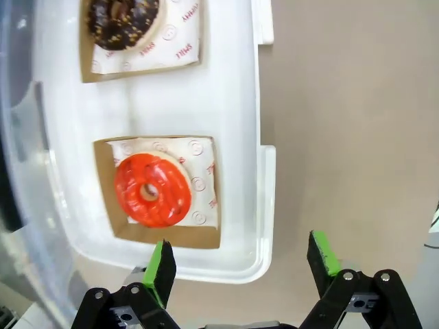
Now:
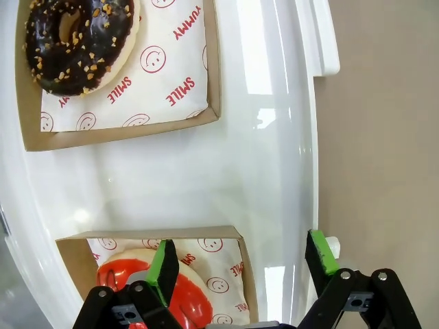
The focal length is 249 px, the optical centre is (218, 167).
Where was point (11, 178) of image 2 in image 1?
[59, 107]
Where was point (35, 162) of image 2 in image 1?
[81, 95]
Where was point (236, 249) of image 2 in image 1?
[210, 151]
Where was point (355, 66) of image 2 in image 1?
[293, 39]
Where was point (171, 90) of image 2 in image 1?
[178, 50]
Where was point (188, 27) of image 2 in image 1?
[191, 15]
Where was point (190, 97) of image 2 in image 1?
[188, 55]
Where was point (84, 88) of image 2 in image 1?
[127, 46]
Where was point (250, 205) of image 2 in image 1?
[221, 122]
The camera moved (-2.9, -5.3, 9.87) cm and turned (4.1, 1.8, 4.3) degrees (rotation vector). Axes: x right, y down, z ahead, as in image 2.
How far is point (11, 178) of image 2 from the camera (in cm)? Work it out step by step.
Match in image 1: (59, 107)
Lens distortion: too large to triangulate
Estimated depth ≈ 17.5 cm
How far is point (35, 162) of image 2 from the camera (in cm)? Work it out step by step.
Match in image 1: (81, 95)
Lens distortion: too large to triangulate
Estimated depth ≈ 17.4 cm
